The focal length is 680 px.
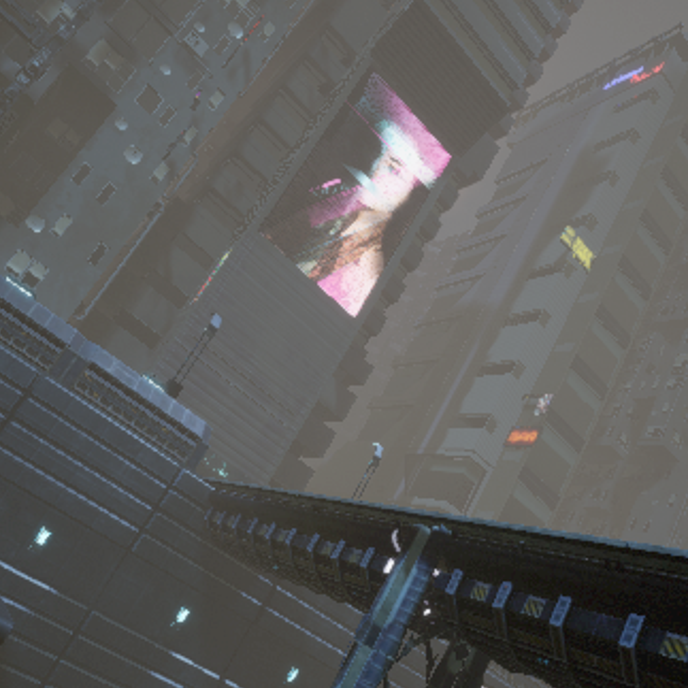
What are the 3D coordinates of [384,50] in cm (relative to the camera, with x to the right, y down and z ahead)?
(248, -1834, 4652)

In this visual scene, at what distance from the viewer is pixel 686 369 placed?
7129cm

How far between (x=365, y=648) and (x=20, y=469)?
14.2m

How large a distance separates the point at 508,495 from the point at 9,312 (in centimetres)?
4396

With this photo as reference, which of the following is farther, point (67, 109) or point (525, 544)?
point (67, 109)

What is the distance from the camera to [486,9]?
4875cm

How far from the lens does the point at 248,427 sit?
38.9 m

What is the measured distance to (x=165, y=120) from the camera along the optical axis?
40.4 m

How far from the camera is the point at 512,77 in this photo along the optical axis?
161 feet

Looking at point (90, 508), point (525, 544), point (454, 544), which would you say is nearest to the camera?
point (525, 544)

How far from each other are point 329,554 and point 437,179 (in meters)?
36.0

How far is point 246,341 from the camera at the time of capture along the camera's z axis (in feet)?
130

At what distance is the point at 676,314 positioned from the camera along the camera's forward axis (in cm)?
8019

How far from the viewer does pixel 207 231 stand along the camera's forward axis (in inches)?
1668

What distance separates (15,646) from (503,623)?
57.8 feet

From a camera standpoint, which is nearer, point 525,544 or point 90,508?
point 525,544

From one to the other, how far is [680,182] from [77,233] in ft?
205

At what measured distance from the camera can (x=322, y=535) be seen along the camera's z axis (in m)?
18.7

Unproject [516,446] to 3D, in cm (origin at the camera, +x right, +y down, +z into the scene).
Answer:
(1502, 925, 5944)

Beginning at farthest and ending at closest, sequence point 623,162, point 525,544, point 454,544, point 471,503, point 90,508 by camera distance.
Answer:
point 623,162
point 471,503
point 90,508
point 454,544
point 525,544

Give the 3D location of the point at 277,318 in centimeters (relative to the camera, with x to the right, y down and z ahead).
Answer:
(-397, -127, 4081)

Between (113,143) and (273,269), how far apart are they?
429 inches
